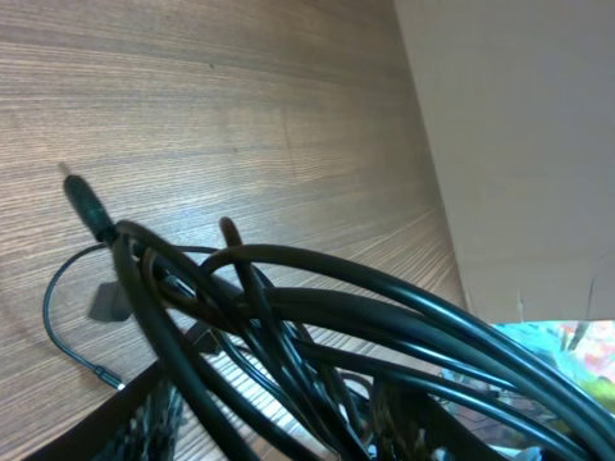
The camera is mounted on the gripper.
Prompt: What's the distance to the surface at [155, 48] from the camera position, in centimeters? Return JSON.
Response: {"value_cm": 39.6}

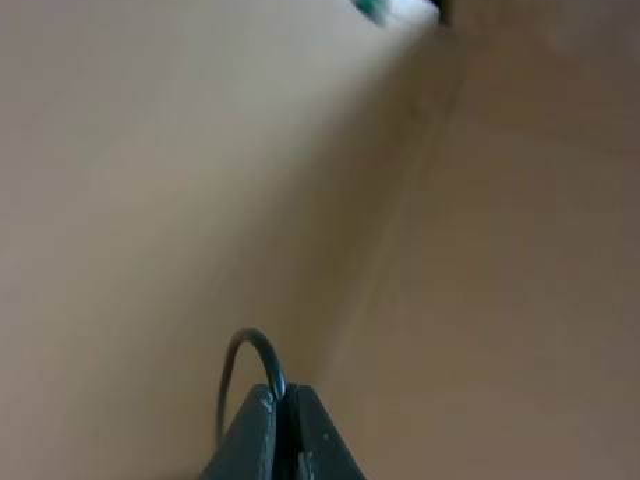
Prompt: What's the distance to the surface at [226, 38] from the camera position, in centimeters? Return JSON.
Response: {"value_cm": 45.3}

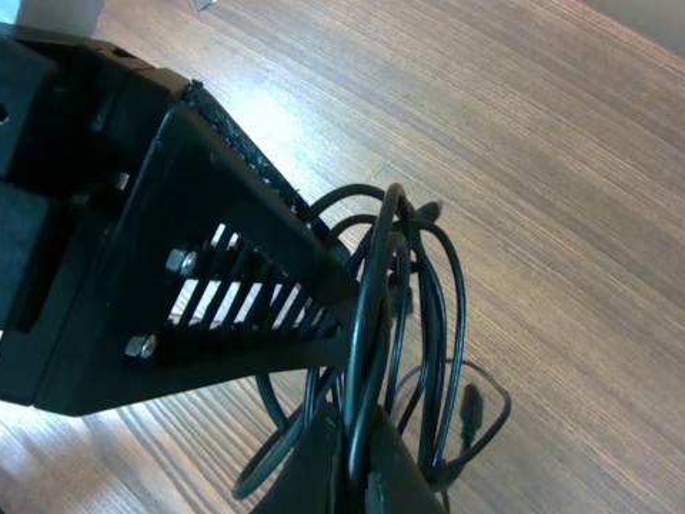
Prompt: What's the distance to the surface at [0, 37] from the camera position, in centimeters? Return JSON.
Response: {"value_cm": 7.0}

